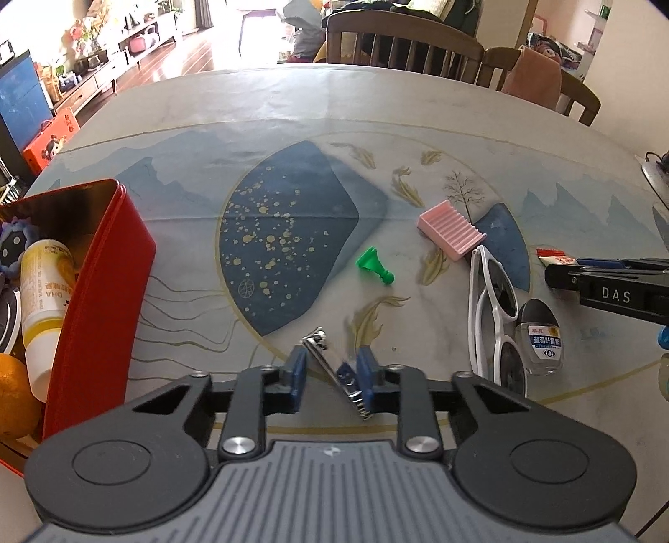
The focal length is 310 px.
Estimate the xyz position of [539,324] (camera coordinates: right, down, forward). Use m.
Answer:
(0.136, 0.030, 0.171)

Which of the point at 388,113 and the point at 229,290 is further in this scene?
the point at 388,113

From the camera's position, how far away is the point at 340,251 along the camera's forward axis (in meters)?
0.212

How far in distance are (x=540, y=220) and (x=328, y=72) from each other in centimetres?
34.0

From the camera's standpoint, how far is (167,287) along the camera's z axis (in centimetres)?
19.0

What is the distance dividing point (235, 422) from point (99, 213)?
20.0 cm

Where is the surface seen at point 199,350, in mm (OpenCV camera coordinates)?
(-77, 41, 169)

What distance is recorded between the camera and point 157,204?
0.230 m

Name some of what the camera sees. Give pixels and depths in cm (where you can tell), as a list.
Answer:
- red tin (105, 301): 13.9 cm
- purple plush toy (13, 247)
- green pawn (374, 265): 19.6 cm
- pink ridged block (452, 228): 21.9 cm
- small clear bottle (542, 338)
- yellow bottle (44, 288)

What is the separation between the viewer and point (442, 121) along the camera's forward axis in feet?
1.050

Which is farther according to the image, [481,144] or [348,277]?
[481,144]

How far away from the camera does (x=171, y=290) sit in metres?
0.189

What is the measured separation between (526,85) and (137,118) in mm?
961

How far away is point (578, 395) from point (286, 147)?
1.049ft

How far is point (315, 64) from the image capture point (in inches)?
15.57

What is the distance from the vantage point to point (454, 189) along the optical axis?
0.835ft

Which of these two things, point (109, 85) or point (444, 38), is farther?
point (109, 85)

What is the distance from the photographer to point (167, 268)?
0.197 meters
